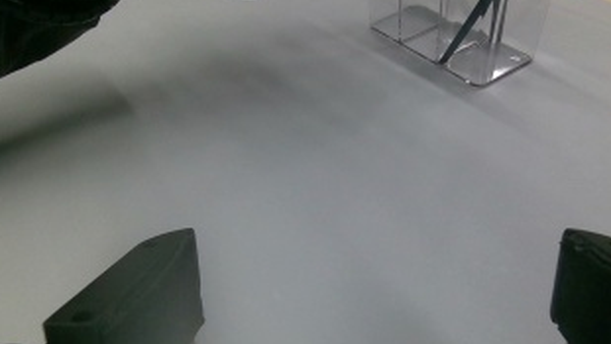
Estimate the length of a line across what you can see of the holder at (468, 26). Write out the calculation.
True size ~ 11.0 cm
Edge pixels: (388, 36), (539, 36)
Apparent size = 539 - 388 = 151 px
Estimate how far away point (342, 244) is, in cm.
21.7
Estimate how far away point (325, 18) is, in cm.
37.4
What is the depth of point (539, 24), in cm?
28.4
